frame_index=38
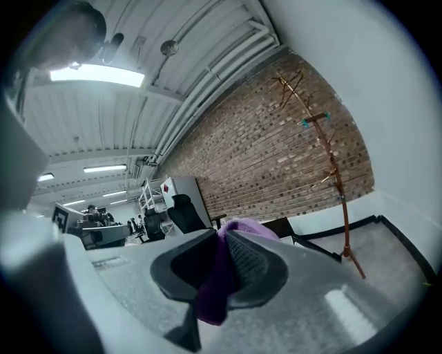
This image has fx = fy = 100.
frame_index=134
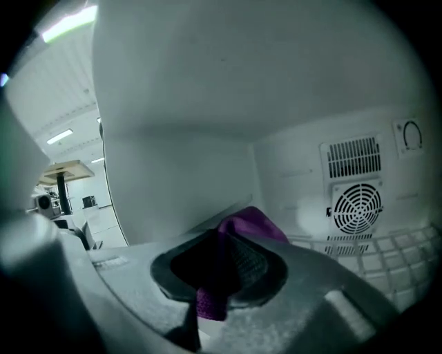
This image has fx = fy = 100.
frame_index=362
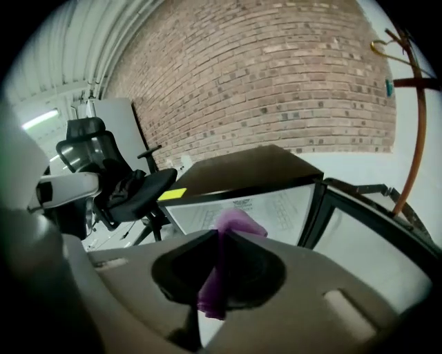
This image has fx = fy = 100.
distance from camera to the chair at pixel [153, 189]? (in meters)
Relative to the camera, the chair at pixel [153, 189] sits at a depth of 0.52 m.

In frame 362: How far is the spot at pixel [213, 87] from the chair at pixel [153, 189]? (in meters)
As the crow flies, the spot at pixel [213, 87] to the chair at pixel [153, 189] is 0.80 m.

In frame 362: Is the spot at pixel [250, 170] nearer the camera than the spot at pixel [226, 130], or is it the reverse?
Measured from the camera, the closer of the spot at pixel [250, 170] and the spot at pixel [226, 130] is the spot at pixel [250, 170].

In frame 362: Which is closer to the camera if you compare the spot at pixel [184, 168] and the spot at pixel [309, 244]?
Between the spot at pixel [309, 244] and the spot at pixel [184, 168], the nearer to the camera turns out to be the spot at pixel [309, 244].

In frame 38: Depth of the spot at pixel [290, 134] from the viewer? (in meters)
The spot at pixel [290, 134] lies at roughly 1.04 m from the camera.

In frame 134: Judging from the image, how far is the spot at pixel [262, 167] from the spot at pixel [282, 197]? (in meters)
The spot at pixel [282, 197] lies at a distance from the spot at pixel [262, 167] of about 0.06 m.

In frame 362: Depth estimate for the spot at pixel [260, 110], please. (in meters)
The distance from the camera to the spot at pixel [260, 110] comes out to 0.60 m.

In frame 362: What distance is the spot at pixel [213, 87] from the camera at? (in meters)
The distance from the camera to the spot at pixel [213, 87] comes out to 0.63 m.

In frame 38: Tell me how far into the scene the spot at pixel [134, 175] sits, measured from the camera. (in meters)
From where the picture was taken, the spot at pixel [134, 175] is about 3.29 m away.

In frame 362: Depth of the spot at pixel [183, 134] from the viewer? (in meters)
The camera is separated from the spot at pixel [183, 134] by 0.94 m.

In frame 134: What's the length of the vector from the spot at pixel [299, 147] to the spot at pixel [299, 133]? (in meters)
The spot at pixel [299, 147] and the spot at pixel [299, 133] sit about 0.02 m from each other.

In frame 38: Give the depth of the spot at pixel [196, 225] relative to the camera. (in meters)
The camera is separated from the spot at pixel [196, 225] by 1.29 m.

